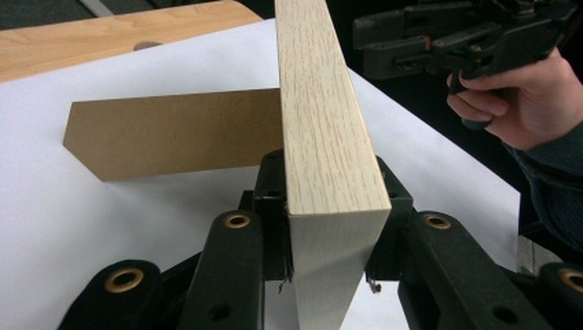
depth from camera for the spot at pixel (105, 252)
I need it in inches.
8.0 inches
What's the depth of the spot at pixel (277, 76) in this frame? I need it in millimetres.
417 millimetres
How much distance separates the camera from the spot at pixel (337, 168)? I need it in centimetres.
6.8 centimetres
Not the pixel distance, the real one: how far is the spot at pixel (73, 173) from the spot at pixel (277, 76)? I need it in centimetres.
27.3 centimetres
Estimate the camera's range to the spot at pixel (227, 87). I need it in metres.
0.361 metres
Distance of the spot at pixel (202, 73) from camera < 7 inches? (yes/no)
No
